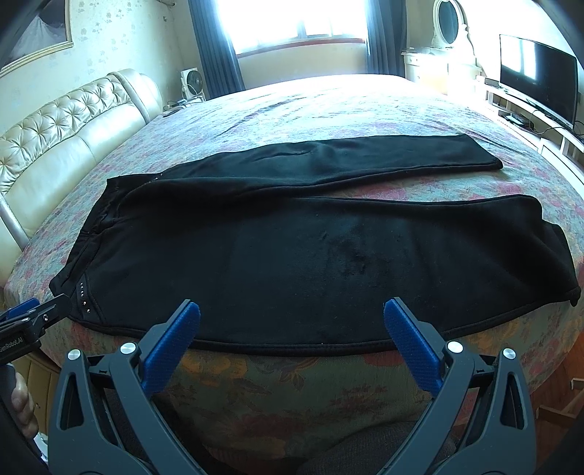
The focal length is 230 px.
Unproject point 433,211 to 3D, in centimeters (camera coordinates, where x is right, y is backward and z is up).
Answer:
(17.1, -23.2, 3.0)

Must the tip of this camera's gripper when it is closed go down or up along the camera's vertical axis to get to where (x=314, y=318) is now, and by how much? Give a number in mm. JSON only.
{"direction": "down", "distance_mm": 29}

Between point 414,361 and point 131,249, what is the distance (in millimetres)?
342

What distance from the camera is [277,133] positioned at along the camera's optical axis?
48.3 cm

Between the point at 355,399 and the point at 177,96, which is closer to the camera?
the point at 355,399

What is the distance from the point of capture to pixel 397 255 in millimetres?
200

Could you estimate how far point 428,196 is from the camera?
0.257 meters

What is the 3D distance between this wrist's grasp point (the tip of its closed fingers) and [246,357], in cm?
7.4

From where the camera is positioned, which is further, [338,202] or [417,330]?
[338,202]

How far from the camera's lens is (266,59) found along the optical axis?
238.6cm

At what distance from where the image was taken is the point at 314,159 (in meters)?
0.356

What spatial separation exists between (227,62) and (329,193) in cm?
310.1

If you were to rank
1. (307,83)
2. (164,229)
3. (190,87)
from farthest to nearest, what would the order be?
(190,87), (307,83), (164,229)

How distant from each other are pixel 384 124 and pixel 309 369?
1.695 ft

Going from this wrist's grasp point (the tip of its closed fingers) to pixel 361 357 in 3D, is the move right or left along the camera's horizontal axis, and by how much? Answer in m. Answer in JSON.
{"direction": "right", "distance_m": 0.050}

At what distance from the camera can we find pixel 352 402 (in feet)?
0.383

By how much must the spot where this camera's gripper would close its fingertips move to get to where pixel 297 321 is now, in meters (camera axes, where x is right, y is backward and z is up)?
(0.003, -0.042, -0.032)

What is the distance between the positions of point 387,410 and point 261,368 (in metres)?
0.097

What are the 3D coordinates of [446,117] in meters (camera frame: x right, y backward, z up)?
(0.465, -0.484, 0.355)

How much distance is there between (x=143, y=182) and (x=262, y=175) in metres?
0.324

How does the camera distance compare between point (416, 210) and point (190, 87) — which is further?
point (190, 87)

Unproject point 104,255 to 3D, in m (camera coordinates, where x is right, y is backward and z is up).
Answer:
(-0.303, -0.270, -0.031)

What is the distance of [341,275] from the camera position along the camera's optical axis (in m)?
0.196

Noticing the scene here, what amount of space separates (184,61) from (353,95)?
2.938 metres

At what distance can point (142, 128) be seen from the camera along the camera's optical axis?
4.147 ft

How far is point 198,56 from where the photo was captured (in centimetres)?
213.0

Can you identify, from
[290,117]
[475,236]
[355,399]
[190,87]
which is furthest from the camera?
[190,87]
